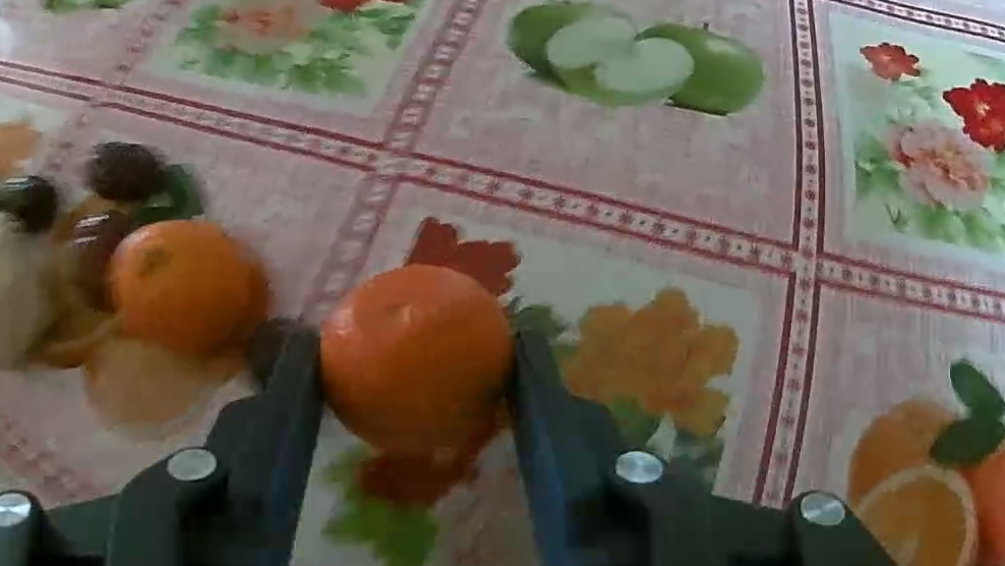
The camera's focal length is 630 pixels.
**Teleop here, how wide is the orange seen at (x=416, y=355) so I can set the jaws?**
roughly 32 mm

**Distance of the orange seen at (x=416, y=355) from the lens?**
roughly 98 mm

